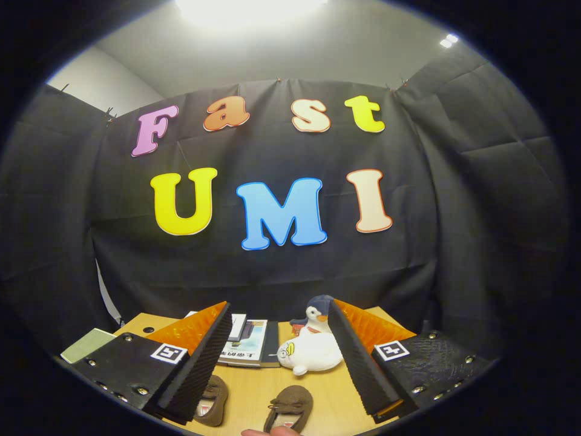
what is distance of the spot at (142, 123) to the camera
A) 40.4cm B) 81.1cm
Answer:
B)
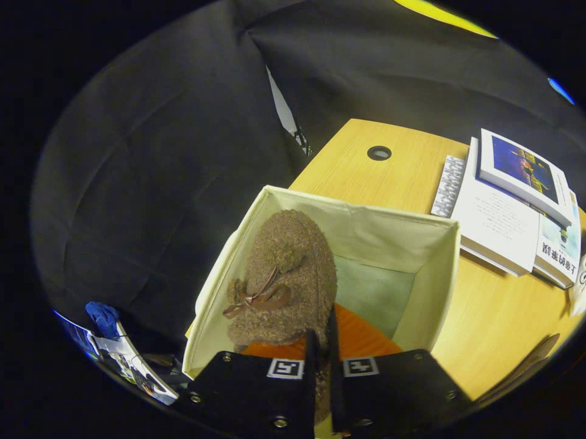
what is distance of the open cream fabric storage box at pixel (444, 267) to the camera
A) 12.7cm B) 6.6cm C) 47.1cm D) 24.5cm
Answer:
A)
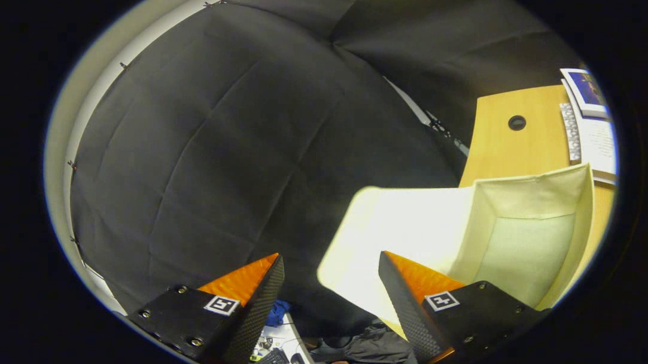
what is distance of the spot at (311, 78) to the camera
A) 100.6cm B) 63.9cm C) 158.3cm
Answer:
B)
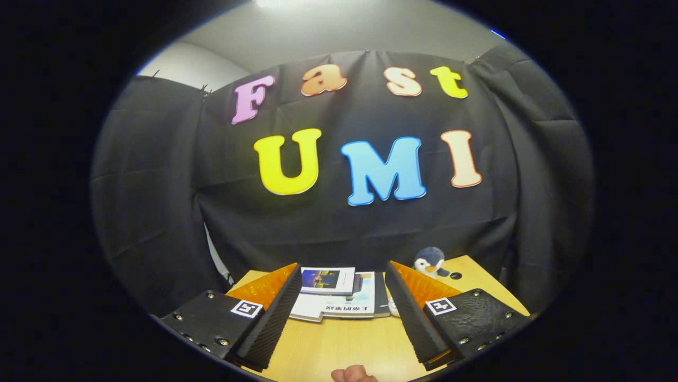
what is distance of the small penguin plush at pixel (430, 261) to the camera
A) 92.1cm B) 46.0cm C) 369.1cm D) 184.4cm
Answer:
B)
